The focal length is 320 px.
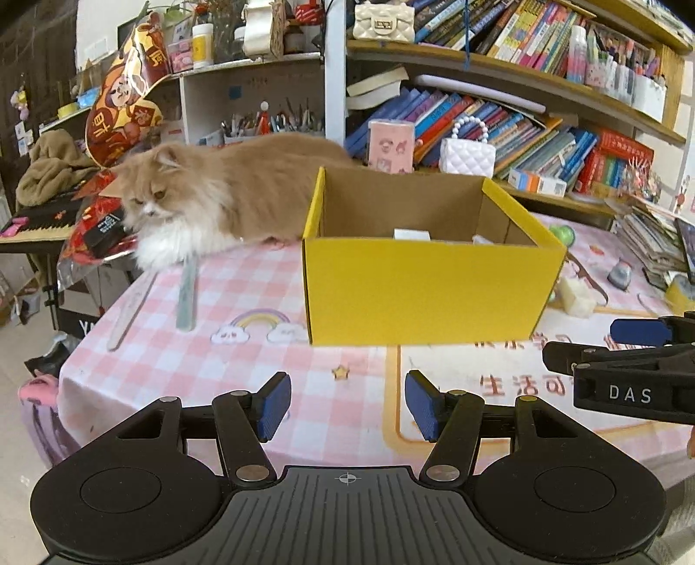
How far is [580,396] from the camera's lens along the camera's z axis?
115 mm

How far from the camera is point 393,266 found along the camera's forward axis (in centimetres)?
25.4

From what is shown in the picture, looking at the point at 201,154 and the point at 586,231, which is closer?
the point at 201,154

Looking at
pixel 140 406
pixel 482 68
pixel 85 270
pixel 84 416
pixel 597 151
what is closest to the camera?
pixel 140 406

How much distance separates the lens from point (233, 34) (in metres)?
0.57

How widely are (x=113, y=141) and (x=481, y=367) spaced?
0.96 m

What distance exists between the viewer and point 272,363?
11.55 inches

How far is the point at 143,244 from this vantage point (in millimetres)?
407

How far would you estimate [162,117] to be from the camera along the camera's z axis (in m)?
0.65

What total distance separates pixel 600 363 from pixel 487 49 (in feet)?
2.41

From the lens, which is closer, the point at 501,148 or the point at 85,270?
the point at 85,270

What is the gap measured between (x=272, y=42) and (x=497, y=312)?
2.005 feet

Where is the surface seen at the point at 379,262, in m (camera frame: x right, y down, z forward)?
(0.024, -0.029, 0.252)

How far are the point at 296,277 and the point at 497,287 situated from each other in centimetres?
24.3

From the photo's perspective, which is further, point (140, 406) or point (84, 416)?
point (84, 416)

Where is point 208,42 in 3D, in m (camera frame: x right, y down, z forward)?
(-0.351, -0.639, 0.559)

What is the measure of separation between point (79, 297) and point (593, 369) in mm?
1616

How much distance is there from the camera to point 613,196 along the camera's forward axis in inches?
26.22

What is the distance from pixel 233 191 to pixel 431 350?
0.35 meters

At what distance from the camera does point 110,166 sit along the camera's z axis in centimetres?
68.0

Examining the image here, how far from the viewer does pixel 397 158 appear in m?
0.53

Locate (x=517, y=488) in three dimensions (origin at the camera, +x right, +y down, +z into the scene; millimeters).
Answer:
(33, 38, 50)

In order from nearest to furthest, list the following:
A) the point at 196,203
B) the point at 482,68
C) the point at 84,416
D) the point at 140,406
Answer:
the point at 140,406, the point at 84,416, the point at 196,203, the point at 482,68
